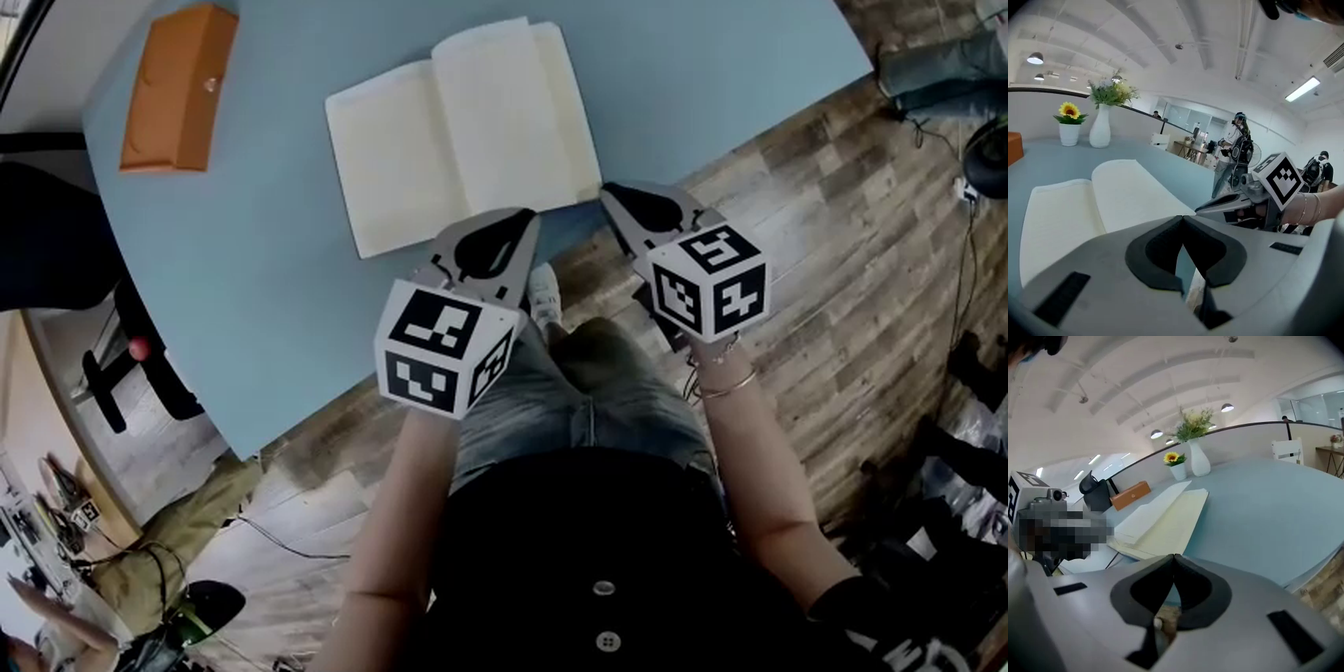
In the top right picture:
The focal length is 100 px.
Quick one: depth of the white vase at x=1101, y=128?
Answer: 0.37 m
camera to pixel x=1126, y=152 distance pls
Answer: 0.46 m
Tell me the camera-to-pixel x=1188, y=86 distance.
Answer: 2.92 m
